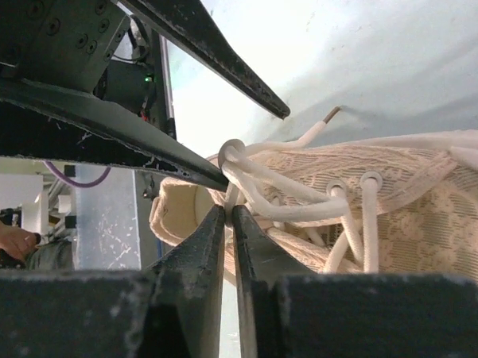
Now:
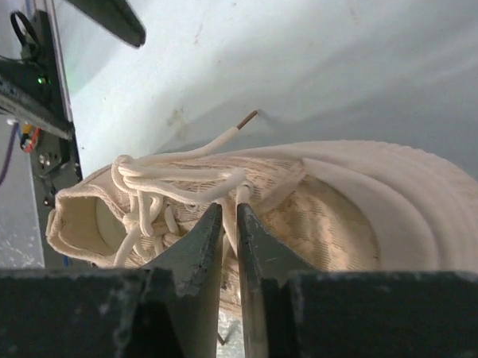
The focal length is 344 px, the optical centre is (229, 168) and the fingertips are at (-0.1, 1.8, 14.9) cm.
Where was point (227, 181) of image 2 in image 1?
[349, 172]
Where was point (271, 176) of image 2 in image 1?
[408, 167]
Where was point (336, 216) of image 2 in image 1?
out of view
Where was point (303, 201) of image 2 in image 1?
[444, 200]
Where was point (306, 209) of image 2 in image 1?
[448, 210]
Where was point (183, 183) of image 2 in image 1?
[295, 173]
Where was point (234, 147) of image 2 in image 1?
[330, 139]
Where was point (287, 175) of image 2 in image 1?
[430, 166]
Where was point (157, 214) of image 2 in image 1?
[261, 206]
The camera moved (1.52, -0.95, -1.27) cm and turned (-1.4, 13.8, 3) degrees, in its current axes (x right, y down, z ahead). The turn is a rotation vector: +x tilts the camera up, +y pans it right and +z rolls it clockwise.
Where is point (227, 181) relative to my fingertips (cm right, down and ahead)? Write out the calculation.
Match in image 1: (349, 172)
Lens distortion: small
Corrected for the turn = (349, 172) rotated by (1.4, -13.8, -3) degrees = (262, 160)
Shift in x = 262 - 227 = 35 px
Pixels from centre = 262 - 229 = 33 px
Depth = (focal length · move right - pixels from centre · move ahead) / shift = (344 · 1.52 - 33 · (-1.27)) / 35 = (522.88 - (-41.91)) / 35 = 564.79 / 35 = 16.1 cm
Right of the camera = (x - centre x) · depth / focal length = (227 - 229) · 16.1 / 344 = -0.1 cm
Down from the camera = (y - centre y) · depth / focal length = (181 - 168) · 16.1 / 344 = 0.6 cm
Offset = (right, down, depth) - fingertips = (-0.1, 0.6, 16.1) - (-0.1, 1.8, 14.9) = (0.0, -1.2, 1.2) cm
Between the fingers? no
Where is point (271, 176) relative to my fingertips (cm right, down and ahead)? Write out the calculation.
Match in image 1: (408, 167)
Lens distortion: small
Corrected for the turn = (408, 167) rotated by (1.4, -13.8, -3) degrees = (312, 153)
Shift in x = 312 - 271 = 41 px
Pixels from centre = 312 - 229 = 83 px
Depth = (focal length · move right - pixels from centre · move ahead) / shift = (344 · 1.52 - 83 · (-1.27)) / 41 = (522.88 - (-105.41)) / 41 = 628.29 / 41 = 15.3 cm
Right of the camera = (x - centre x) · depth / focal length = (271 - 229) · 15.3 / 344 = 1.9 cm
Down from the camera = (y - centre y) · depth / focal length = (176 - 168) · 15.3 / 344 = 0.4 cm
Offset = (right, down, depth) - fingertips = (1.9, 0.4, 15.3) - (-0.1, 1.8, 14.9) = (2.0, -1.4, 0.4) cm
Between the fingers? maybe
